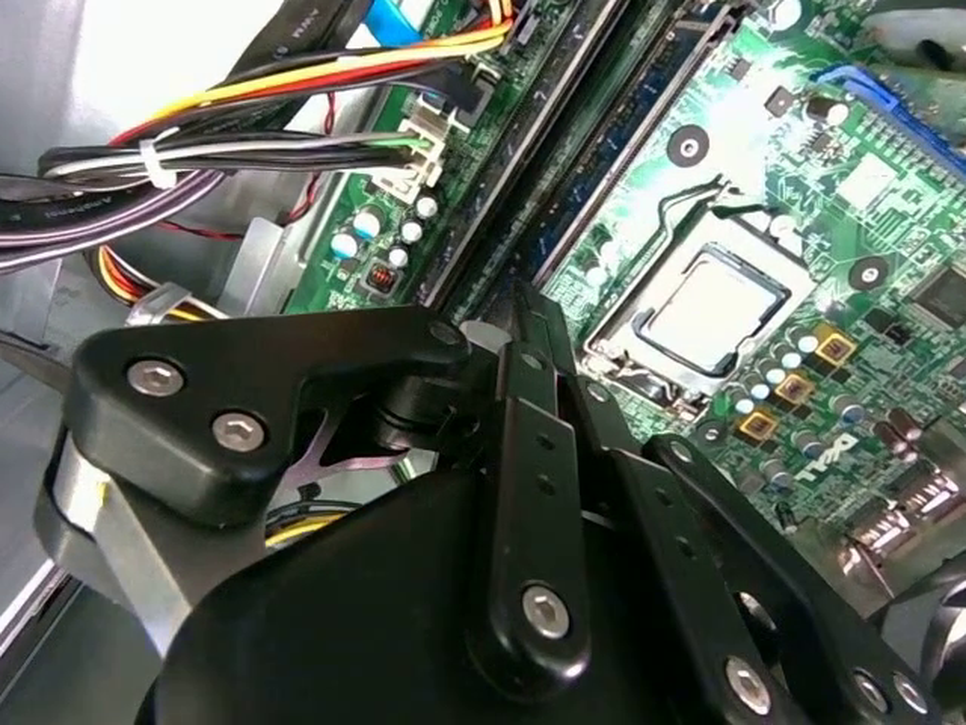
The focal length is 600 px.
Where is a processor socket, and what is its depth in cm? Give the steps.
Location: (722, 286)
Opposite edges: (638, 392), (765, 232)
Span in the image = sqrt((765 - 638)**2 + (392 - 232)**2) = 204 px
Physical span ~ 6.6 cm
Depth = focal length * physical span / span in the image = 600 * 6.6 / 204 = 19.4 cm
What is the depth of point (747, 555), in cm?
10.3
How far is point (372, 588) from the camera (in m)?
0.07
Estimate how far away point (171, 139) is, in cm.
11.9
